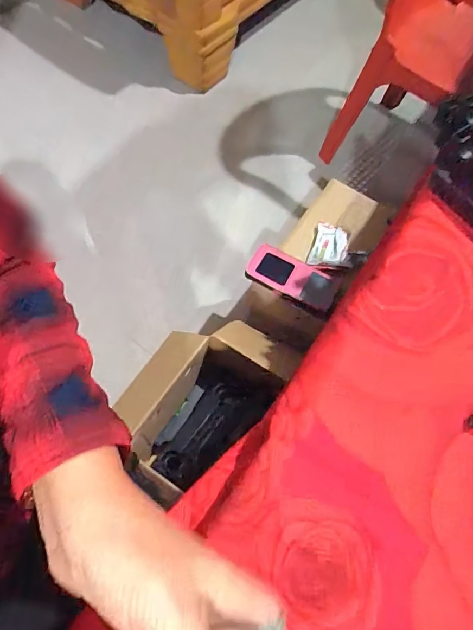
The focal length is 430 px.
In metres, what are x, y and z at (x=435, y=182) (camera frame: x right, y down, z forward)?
(0.237, -0.157, 0.511)

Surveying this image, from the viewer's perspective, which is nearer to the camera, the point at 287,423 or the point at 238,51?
the point at 287,423

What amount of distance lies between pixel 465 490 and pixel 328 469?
0.373 feet

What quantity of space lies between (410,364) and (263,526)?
0.648 ft

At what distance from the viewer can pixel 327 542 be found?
31.5 centimetres

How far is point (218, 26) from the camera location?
1.426 m

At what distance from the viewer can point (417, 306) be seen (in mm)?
427

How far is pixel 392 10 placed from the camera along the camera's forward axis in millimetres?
994

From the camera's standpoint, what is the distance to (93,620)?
32.1 centimetres

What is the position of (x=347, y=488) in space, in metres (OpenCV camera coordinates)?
(0.088, 0.137, 0.337)

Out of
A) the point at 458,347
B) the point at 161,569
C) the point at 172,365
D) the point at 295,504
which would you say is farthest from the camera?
the point at 172,365

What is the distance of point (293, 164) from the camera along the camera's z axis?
1294 mm

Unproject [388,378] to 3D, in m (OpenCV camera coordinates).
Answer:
(0.140, 0.059, 0.396)

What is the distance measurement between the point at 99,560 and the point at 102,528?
0.013 meters

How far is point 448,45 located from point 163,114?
0.905 m

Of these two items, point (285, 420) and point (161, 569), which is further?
point (285, 420)

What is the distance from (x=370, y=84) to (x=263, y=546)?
4.116 feet

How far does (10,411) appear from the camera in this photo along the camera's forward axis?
0.237 metres

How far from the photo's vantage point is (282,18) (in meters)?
1.927

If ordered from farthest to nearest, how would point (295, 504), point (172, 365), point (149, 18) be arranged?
point (149, 18)
point (172, 365)
point (295, 504)

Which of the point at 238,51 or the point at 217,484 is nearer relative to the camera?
the point at 217,484

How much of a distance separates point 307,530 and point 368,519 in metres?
0.050

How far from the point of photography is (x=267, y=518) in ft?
1.053
